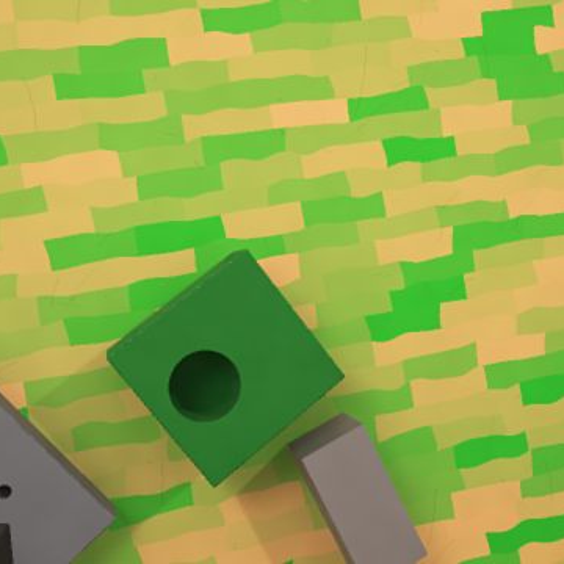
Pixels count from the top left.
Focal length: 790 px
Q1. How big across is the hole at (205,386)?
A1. 0.026 m

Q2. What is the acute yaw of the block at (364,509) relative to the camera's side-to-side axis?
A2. 63°

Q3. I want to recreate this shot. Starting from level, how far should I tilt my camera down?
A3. 78°

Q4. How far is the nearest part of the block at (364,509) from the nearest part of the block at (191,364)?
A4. 0.015 m

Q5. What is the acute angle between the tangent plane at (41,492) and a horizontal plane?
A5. 0°

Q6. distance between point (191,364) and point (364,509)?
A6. 0.087 m

